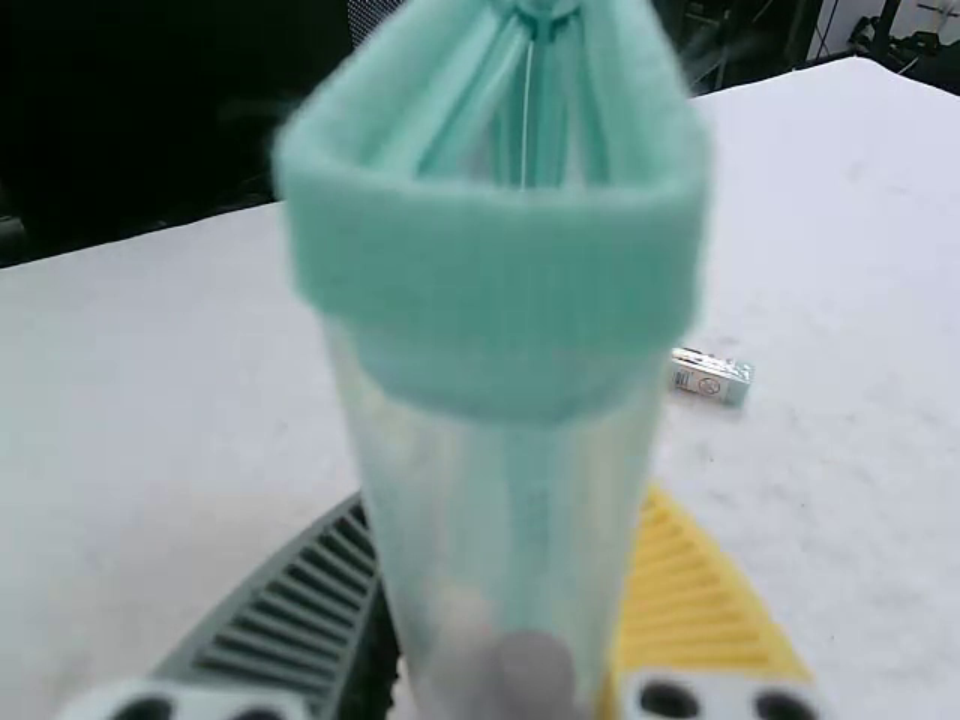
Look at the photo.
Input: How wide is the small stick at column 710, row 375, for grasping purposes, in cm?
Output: 2.0 cm.
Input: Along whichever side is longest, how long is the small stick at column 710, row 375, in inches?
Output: 1.5 in.
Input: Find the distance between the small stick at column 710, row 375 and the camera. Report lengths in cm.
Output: 31.9 cm.
